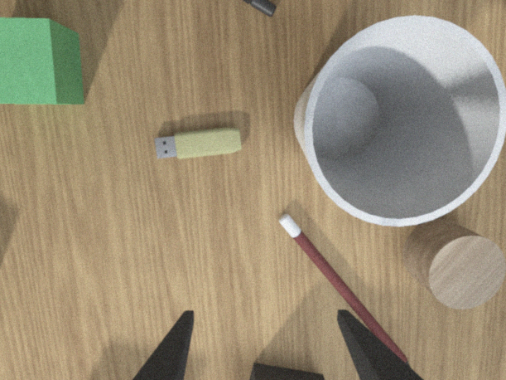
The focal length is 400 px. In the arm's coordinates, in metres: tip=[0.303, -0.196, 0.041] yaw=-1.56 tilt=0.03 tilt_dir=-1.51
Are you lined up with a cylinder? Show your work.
Cylinder: at (454, 263)
Going straight down, the gripper lands at: (249, 230)
Gap right in the picture ≈ 0.114 m
Gap up in the picture ≈ -0.010 m
Picture right, in the arm's axes = (cos(yaw), sin(yaw)) = (cos(-1.56), sin(-1.56)) = (0.011, -1.000)
Picture up, in the arm's axes = (-sin(yaw), cos(yaw)) = (1.000, 0.011)
Move = gap right * picture right + gap up * picture up = 0.114 * (0.011, -1.000) + (-0.010) * (1.000, 0.011) = (-0.009, -0.114) m
New position = tip + move = (0.303, -0.196) + (-0.009, -0.114) = (0.294, -0.310) m
Length of the move = sqrt((-0.009)^2 + (-0.114)^2) = 0.114 m
Lined up (within 0.02 m)? 0.114 >= 0.02, so no
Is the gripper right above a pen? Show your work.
Pen: at (339, 285)
Going straight down, the gripper lands at: (249, 230)
Gap right in the picture ≈ 0.058 m
Gap up in the picture ≈ -0.035 m
Picture right, in the arm's axes = (cos(yaw), sin(yaw)) = (cos(-1.56), sin(-1.56)) = (0.011, -1.000)
Picture up, in the arm's axes = (-sin(yaw), cos(yaw)) = (1.000, 0.011)
Move = gap right * picture right + gap up * picture up = 0.058 * (0.011, -1.000) + (-0.035) * (1.000, 0.011) = (-0.034, -0.058) m
New position = tip + move = (0.303, -0.196) + (-0.034, -0.058) = (0.269, -0.254) m
Length of the move = sqrt((-0.034)^2 + (-0.058)^2) = 0.067 m
Lined up (within 0.02 m)? 0.067 >= 0.02, so no
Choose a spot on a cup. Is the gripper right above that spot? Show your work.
Cup: at (403, 120)
Going straight down, the gripper lands at: (249, 230)
Gap right in the picture ≈ 0.081 m
Gap up in the picture ≈ 0.069 m
Picture right, in the arm's axes = (cos(yaw), sin(yaw)) = (cos(-1.56), sin(-1.56)) = (0.011, -1.000)
Picture up, in the arm's axes = (-sin(yaw), cos(yaw)) = (1.000, 0.011)
Move = gap right * picture right + gap up * picture up = 0.081 * (0.011, -1.000) + 0.069 * (1.000, 0.011) = (0.070, -0.080) m
New position = tip + move = (0.303, -0.196) + (0.070, -0.080) = (0.373, -0.276) m
Length of the move = sqrt(0.070^2 + (-0.080)^2) = 0.106 m
Lined up (within 0.02 m)? 0.106 >= 0.02, so no
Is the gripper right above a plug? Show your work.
Plug: at (199, 143)
Going straight down, the gripper lands at: (249, 230)
Gap right in the picture ≈ -0.030 m
Gap up in the picture ≈ 0.055 m
Picture right, in the arm's axes = (cos(yaw), sin(yaw)) = (cos(-1.56), sin(-1.56)) = (0.011, -1.000)
Picture up, in the arm's axes = (-sin(yaw), cos(yaw)) = (1.000, 0.011)
Move = gap right * picture right + gap up * picture up = -0.030 * (0.011, -1.000) + 0.055 * (1.000, 0.011) = (0.055, 0.031) m
New position = tip + move = (0.303, -0.196) + (0.055, 0.031) = (0.358, -0.165) m
Length of the move = sqrt(0.055^2 + 0.031^2) = 0.063 m
Lined up (within 0.02 m)? 0.063 >= 0.02, so no
